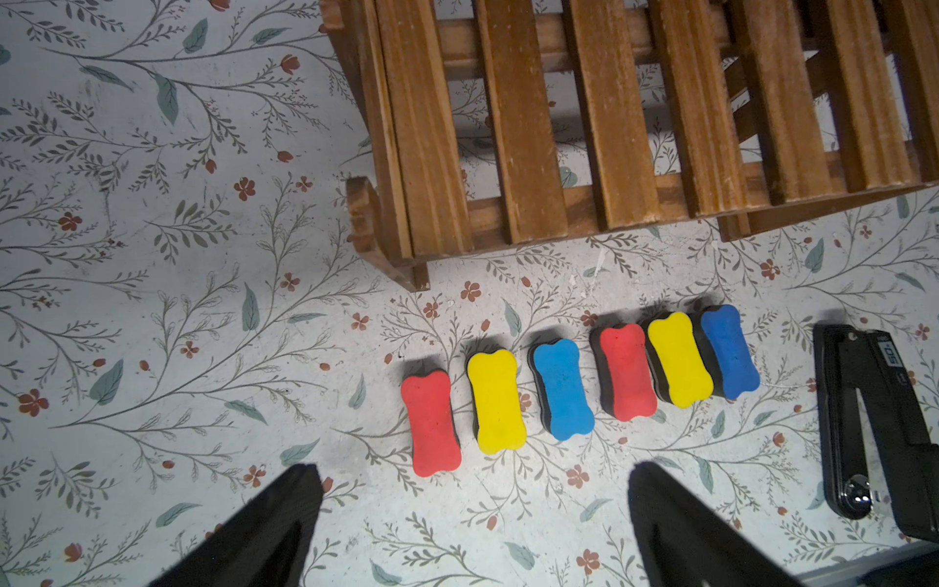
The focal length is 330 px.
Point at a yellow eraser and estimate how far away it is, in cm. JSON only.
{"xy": [500, 431], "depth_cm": 24.7}
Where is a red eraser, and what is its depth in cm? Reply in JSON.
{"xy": [425, 392], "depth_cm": 24.4}
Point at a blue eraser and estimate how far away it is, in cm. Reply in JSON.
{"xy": [565, 410], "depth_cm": 25.3}
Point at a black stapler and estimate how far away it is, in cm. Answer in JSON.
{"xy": [859, 363], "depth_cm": 27.5}
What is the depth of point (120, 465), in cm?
23.9
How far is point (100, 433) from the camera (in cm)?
24.0
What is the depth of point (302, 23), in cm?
27.6
